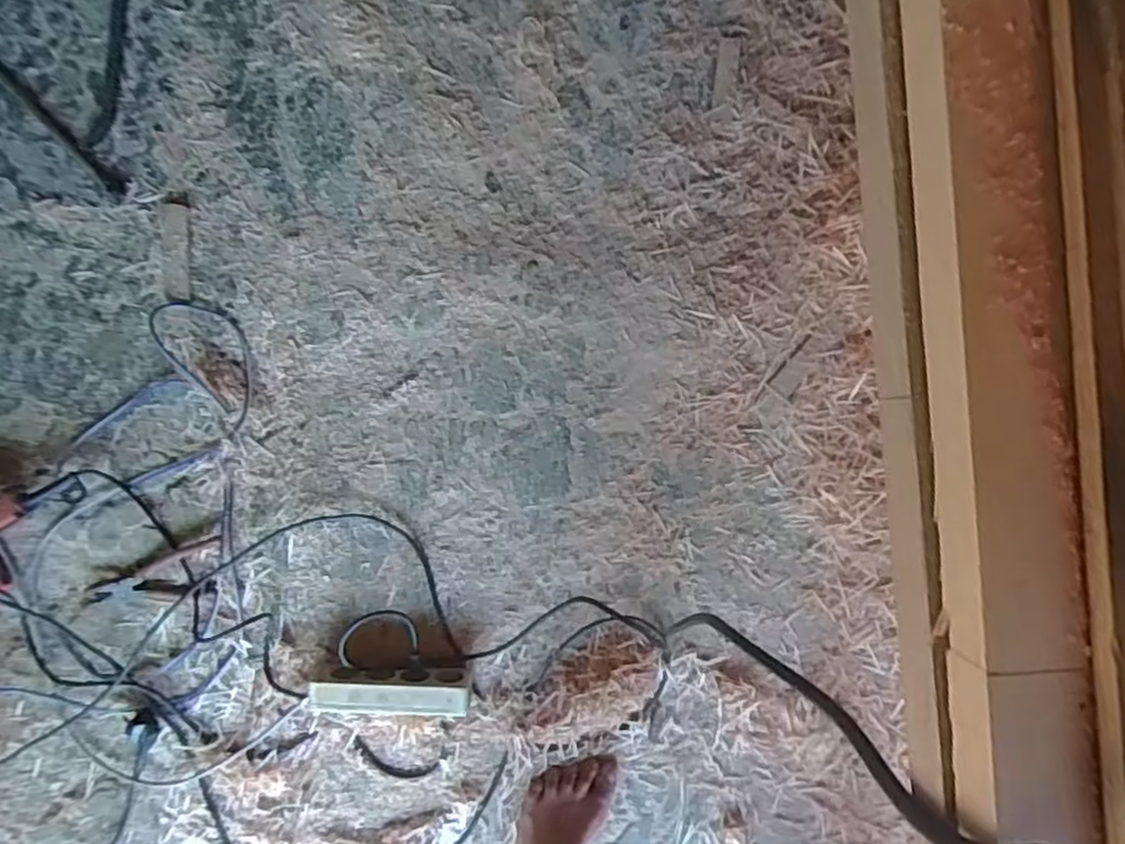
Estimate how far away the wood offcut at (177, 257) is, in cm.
92.2
